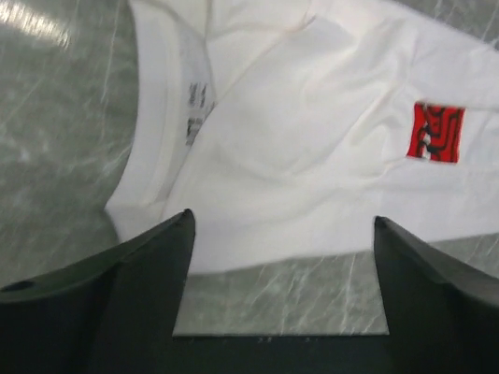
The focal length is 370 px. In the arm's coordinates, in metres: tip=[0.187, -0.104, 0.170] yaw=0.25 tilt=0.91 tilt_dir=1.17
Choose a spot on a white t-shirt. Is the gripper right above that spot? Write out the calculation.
White t-shirt: at (360, 109)
Going straight down, the gripper lands at: (159, 167)
Offset right in the picture ≈ 0.204 m
Offset up in the picture ≈ 0.043 m
Picture right, in the arm's axes = (cos(yaw), sin(yaw)) = (cos(0.25), sin(0.25)) = (0.969, 0.247)
Picture up, in the arm's axes = (-sin(yaw), cos(yaw)) = (-0.247, 0.969)
Move = offset right * picture right + offset up * picture up = 0.204 * (0.969, 0.247) + 0.043 * (-0.247, 0.969) = (0.187, 0.092) m
Goal = tip + move = (0.187, -0.104) + (0.187, 0.092) = (0.374, -0.012) m
Distance to move = sqrt(0.187^2 + 0.092^2) = 0.208 m
Lined up (within 0.02 m)? 0.208 >= 0.02, so no
